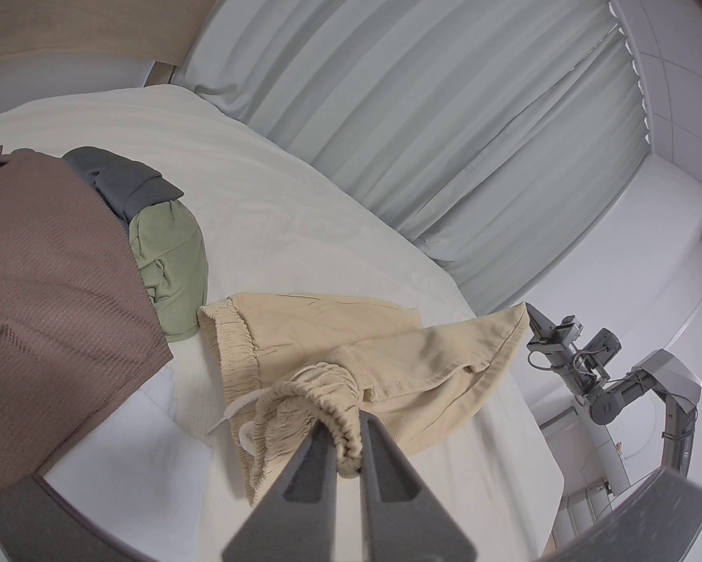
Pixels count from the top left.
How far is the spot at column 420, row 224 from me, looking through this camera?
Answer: roughly 131.2 centimetres
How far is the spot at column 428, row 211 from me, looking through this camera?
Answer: roughly 125.9 centimetres
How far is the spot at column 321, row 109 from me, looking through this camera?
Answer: roughly 85.5 centimetres
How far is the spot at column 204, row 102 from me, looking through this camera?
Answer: roughly 65.5 centimetres
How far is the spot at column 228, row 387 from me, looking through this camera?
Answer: roughly 14.0 centimetres
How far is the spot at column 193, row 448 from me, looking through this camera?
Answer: roughly 10.4 centimetres
